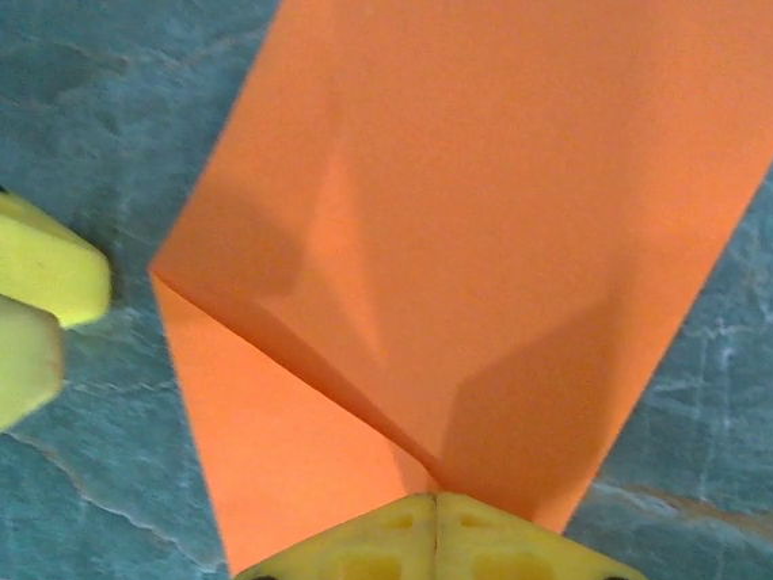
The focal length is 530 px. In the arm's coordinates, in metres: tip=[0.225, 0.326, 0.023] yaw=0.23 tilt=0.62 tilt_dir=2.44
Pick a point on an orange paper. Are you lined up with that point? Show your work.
Orange paper: at (459, 217)
Spot straight below the gripper: (452, 510)
Error right in the picture ≈ 0.003 m
Error up in the picture ≈ 0.055 m
Picture right, in the arm's axes = (cos(yaw), sin(yaw)) = (cos(0.23), sin(0.23)) = (0.974, 0.228)
Picture up, in the arm's axes = (-sin(yaw), cos(yaw)) = (-0.228, 0.974)
Move = error right × picture right + error up × picture up = 0.003 × (0.974, 0.228) + 0.055 × (-0.228, 0.974) = (-0.010, 0.054) m
New position = tip + move = (0.225, 0.326) + (-0.010, 0.054) = (0.215, 0.380) m
Distance to move = √((-0.010)² + 0.054²) = 0.055 m
Lined up (within 0.02 m)? 0.055 ≥ 0.02, so no
